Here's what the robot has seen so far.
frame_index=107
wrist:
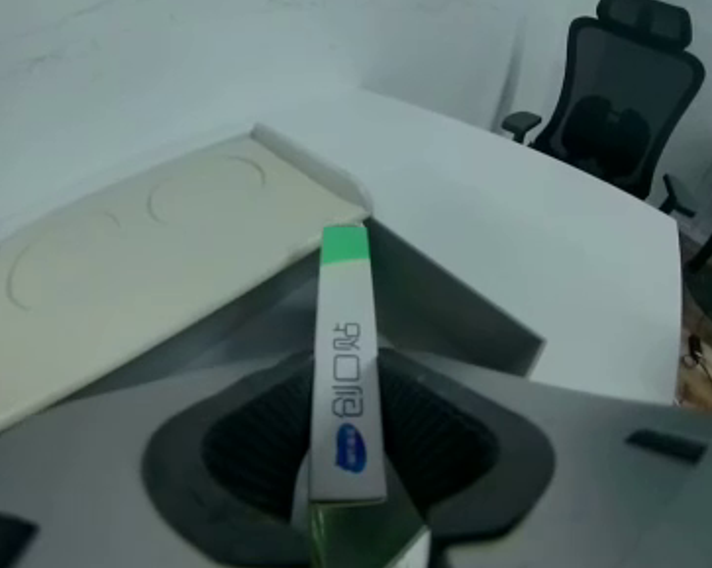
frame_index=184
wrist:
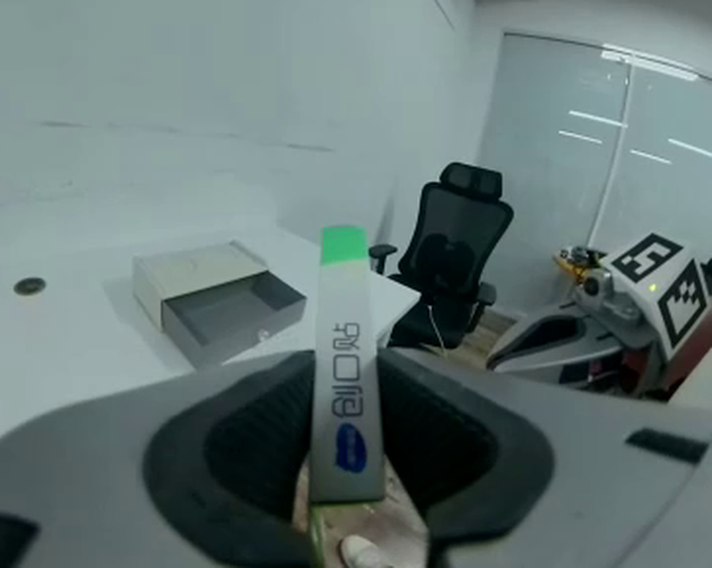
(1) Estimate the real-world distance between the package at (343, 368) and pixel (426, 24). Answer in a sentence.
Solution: The distance from the package at (343, 368) to pixel (426, 24) is 1.792 metres.
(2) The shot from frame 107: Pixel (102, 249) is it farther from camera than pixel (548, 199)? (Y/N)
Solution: N.
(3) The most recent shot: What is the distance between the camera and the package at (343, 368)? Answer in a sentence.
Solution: The image puts the package at (343, 368) at a depth of 0.112 metres.
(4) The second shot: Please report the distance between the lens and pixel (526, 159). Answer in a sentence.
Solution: Pixel (526, 159) is at a depth of 1.866 metres.
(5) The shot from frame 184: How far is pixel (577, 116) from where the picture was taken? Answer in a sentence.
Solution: The camera sees pixel (577, 116) at a depth of 1.577 metres.
